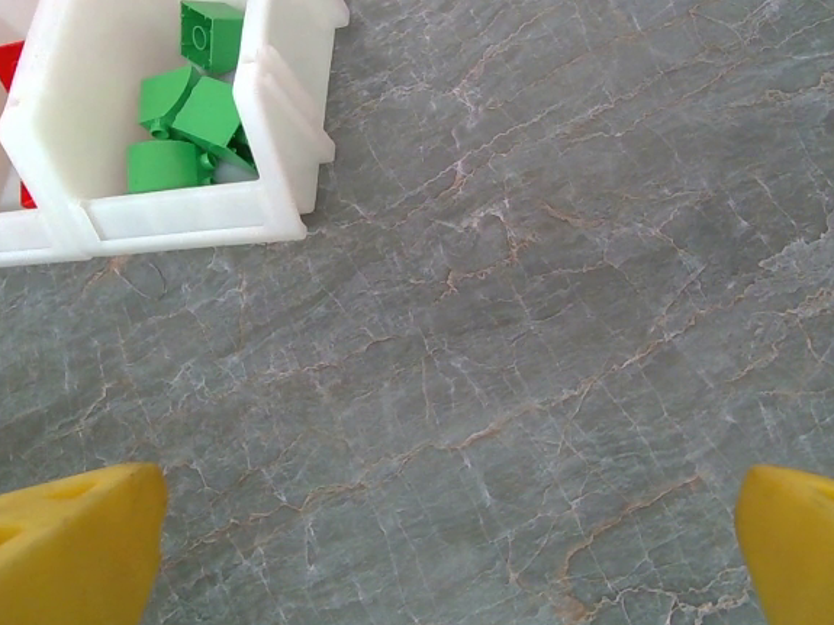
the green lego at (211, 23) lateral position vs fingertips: Left 13.6 centimeters
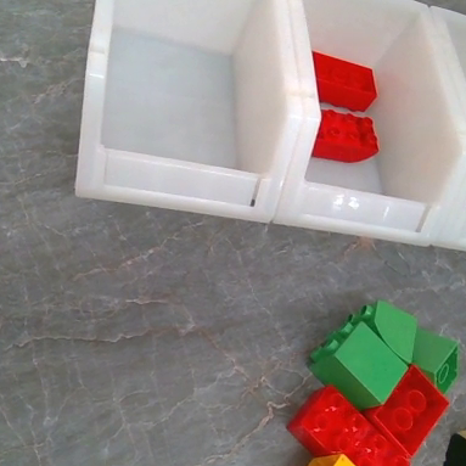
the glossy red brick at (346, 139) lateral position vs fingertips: Right 10.3 centimeters
